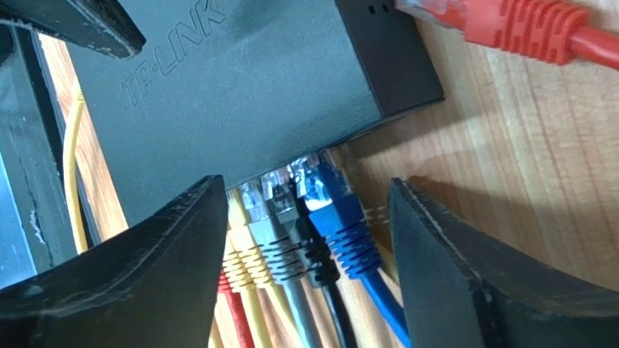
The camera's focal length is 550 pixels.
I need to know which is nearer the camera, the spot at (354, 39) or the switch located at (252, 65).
the spot at (354, 39)
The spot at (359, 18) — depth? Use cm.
12.3 centimeters
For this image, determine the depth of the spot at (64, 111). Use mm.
341 millimeters
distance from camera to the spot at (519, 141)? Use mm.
123 millimeters
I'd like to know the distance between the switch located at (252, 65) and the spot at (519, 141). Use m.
0.071 meters
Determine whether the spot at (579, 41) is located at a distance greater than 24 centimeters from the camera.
no
